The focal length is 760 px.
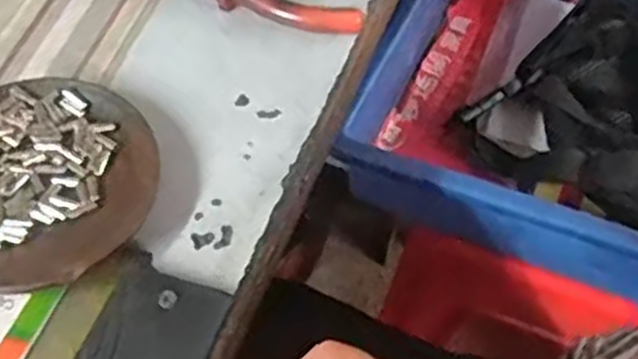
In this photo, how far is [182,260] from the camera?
33.4 centimetres

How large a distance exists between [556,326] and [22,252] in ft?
1.25

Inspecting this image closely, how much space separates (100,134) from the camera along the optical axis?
36.2 centimetres

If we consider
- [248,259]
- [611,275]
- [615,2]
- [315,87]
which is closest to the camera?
[248,259]

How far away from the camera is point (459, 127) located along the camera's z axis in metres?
0.59

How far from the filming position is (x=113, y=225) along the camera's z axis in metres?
0.33

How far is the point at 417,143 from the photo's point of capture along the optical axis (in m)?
0.58

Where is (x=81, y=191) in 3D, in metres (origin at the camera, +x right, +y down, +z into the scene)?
(-0.108, 0.006, 0.343)

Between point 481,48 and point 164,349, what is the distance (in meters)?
0.43

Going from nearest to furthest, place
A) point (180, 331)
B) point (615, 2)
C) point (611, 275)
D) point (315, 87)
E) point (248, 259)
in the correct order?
point (180, 331), point (248, 259), point (315, 87), point (611, 275), point (615, 2)

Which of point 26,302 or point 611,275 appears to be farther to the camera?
point 611,275

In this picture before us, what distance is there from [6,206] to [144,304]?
3.31 inches

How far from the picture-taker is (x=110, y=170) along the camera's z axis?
13.74 inches

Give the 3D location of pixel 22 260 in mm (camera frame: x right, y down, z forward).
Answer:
(-126, 34, 317)

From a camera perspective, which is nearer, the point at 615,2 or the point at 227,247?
the point at 227,247

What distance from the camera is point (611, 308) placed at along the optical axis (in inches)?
20.13

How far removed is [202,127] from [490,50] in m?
0.33

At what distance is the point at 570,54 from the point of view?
0.62 m

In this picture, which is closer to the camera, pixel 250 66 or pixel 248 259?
pixel 248 259

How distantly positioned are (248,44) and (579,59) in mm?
324

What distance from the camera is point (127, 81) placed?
0.39m

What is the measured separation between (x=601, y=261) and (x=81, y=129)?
312 millimetres

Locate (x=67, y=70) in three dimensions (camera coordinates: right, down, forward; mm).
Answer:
(-131, -57, 395)
